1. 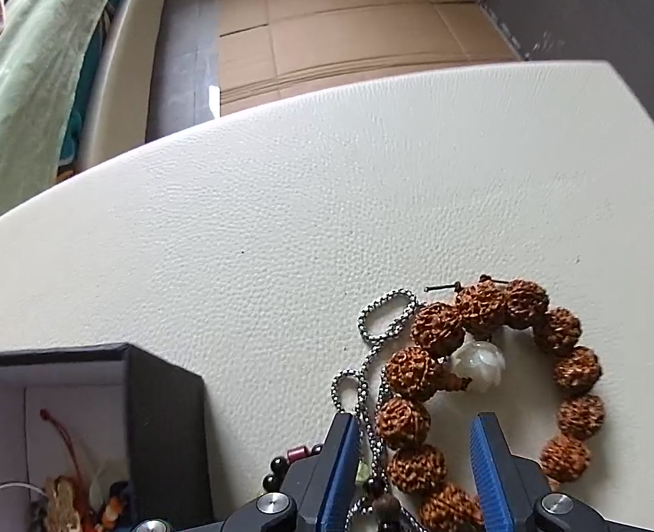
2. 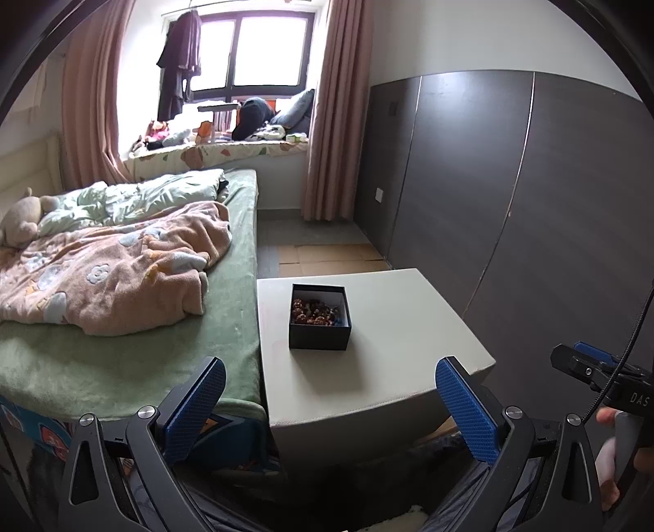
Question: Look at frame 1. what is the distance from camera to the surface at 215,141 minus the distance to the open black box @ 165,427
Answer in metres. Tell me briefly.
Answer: Approximately 0.085 meters.

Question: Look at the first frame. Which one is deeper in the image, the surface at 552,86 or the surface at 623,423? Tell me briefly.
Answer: The surface at 552,86 is deeper.

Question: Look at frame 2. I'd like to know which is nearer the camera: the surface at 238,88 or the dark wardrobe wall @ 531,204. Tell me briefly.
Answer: Going with the dark wardrobe wall @ 531,204.

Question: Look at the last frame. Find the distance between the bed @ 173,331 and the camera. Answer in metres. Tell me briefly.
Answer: The camera is 0.418 meters from the bed @ 173,331.

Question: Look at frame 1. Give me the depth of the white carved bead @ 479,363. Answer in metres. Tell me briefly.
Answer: 0.133 meters, roughly.

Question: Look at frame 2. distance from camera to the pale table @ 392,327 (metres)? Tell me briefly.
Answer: Roughly 0.501 meters.

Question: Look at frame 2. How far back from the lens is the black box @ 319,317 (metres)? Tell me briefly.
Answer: It's 0.454 meters away.

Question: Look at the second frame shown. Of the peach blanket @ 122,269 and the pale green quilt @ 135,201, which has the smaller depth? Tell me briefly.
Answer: The peach blanket is closer to the camera.

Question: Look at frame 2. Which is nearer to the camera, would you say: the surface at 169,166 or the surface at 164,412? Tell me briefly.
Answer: It looks like the surface at 164,412 is nearer.

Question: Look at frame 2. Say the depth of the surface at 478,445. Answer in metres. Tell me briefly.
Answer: Roughly 0.065 meters from the viewpoint.

